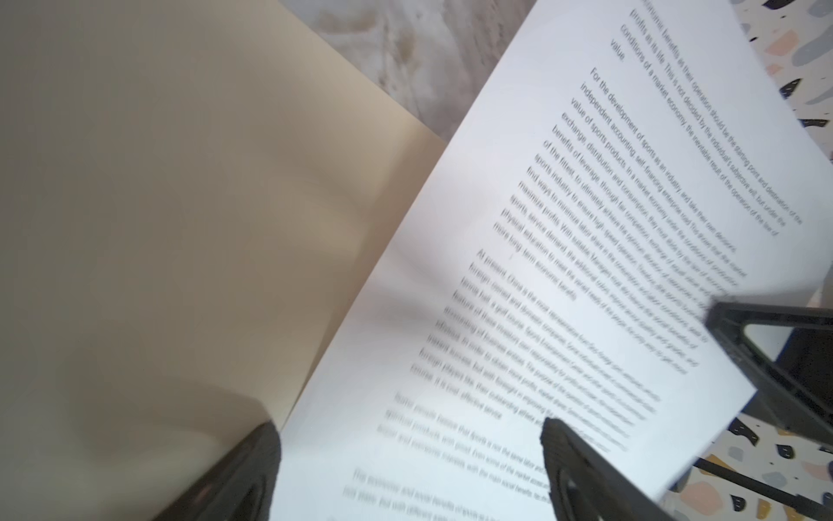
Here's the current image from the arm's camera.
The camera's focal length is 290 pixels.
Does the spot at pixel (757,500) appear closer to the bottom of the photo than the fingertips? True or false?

True.

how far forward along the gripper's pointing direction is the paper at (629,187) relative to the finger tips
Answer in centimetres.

Around 7.8 cm to go.

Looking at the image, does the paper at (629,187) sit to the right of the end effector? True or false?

true

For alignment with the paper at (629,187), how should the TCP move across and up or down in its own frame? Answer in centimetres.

It's 10.5 cm to the right and 6.0 cm up.

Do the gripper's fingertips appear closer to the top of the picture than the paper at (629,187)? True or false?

False.

